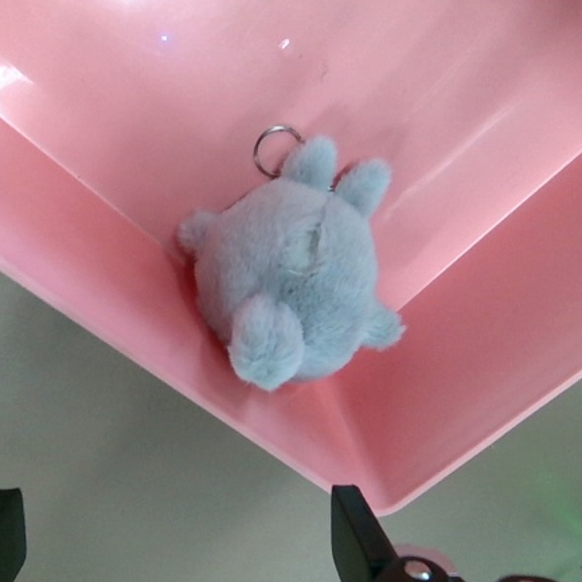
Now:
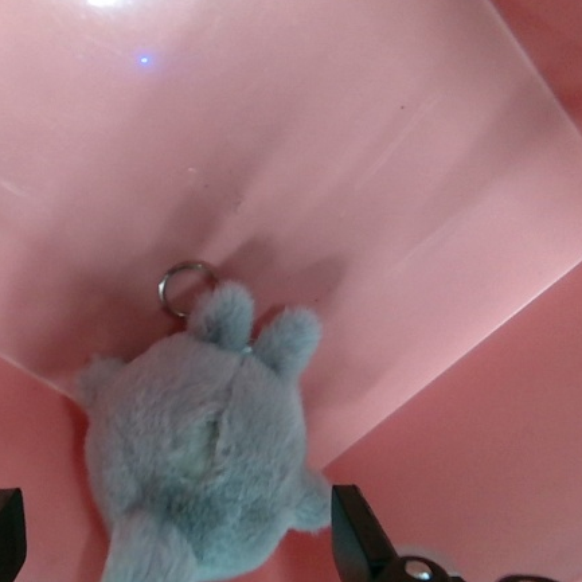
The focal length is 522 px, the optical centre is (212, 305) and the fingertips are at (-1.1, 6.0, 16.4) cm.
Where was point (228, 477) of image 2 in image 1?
[328, 270]
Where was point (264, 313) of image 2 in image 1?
[342, 168]
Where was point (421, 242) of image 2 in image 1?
[468, 115]
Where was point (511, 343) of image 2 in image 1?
[540, 208]
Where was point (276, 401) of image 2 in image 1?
[357, 227]
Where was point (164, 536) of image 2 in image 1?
[281, 309]
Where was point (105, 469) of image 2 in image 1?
[224, 273]
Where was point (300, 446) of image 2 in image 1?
[373, 270]
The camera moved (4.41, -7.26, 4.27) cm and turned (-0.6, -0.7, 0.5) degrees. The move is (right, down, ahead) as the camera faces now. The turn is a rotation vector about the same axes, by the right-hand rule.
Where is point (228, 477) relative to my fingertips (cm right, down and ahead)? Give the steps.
Same point in image 1: (328, 270)
Lens distortion: small
Without the rotation = (328, 270) rotated by (0.6, 0.7, -0.5) degrees = (334, 263)
Shift in y = 263 − 477 = -214 px
Pixels from centre = 263 − 305 = -42 px
Depth = (focal length × move down − pixels from centre × move ahead) / shift = (522 × (-7.26) − (-42) × 4.27) / (-214) = (-3789.72 − (-179.34)) / (-214) = -3610.38 / (-214) = 16.9 cm
Right of the camera = (x − centre x) × depth / focal length = (228 − 212) × 16.9 / 522 = 0.5 cm
Down from the camera = (y − centre y) × depth / focal length = (477 − 305) × 16.9 / 522 = 5.6 cm
Offset = (right, down, depth) − fingertips = (0.5, 5.6, 16.9) − (-1.1, 6.0, 16.4) = (1.6, -0.4, 0.5) cm
If I closed now, would that point be between the fingertips? maybe
